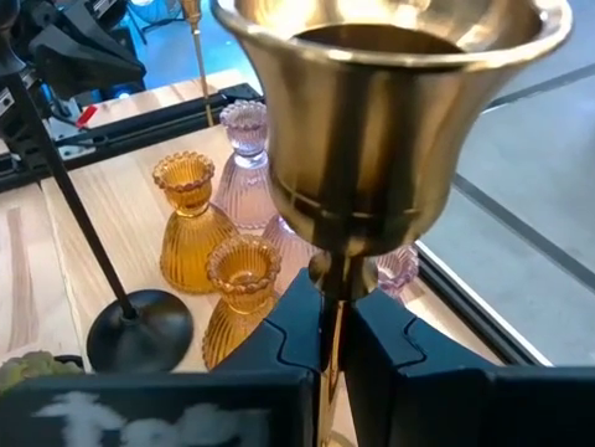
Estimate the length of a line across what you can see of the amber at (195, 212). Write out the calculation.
Physical size ≈ 10.0 cm
Endpoints: (192, 153), (201, 291)
Size in the image = √((201 − 192)² + (291 − 153)²) = 138 px
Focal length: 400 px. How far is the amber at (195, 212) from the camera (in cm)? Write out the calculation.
Depth = focal length × physical size / size in the image = 400 × 10.0 / 138 = 29.0 cm
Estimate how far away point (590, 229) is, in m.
1.689
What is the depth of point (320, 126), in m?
0.061
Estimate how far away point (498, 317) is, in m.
0.434
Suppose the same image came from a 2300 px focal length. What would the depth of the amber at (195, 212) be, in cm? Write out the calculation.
Depth = focal length × physical size / size in the image = 2300 × 10.0 / 138 = 166.7 cm
